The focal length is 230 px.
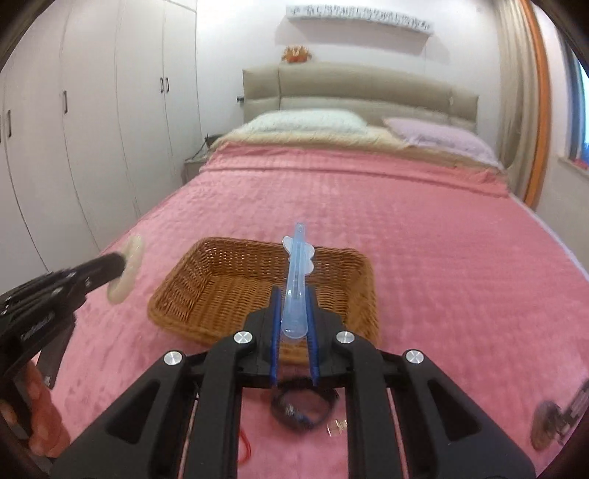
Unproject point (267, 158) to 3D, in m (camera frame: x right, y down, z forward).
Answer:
(-0.119, -0.372, 0.998)

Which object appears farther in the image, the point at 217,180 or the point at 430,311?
the point at 217,180

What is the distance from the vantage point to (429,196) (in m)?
0.699

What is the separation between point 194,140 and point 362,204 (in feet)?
5.614

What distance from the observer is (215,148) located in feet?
3.570

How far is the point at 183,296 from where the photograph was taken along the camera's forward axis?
306mm

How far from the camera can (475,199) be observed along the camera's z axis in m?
0.704

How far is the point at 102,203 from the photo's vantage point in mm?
910

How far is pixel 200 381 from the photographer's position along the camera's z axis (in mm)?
65

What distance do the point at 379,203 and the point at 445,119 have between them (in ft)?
4.410

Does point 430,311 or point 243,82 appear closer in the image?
point 430,311

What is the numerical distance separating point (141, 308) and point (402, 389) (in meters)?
0.397

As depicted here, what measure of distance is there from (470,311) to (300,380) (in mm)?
304

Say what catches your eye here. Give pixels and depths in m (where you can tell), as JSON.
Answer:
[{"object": "red cord", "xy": [247, 445]}, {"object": "dark bracelet", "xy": [304, 407]}, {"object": "small clear ring", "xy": [337, 427]}, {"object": "light blue plastic hair clip", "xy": [296, 280], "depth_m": 0.130}, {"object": "woven wicker basket", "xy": [206, 295], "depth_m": 0.337}]

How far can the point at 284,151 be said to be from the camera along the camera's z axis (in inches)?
40.43

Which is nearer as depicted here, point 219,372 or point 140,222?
point 219,372

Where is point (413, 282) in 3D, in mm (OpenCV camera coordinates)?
(213, 76, 358)

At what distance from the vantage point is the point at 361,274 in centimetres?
31.5
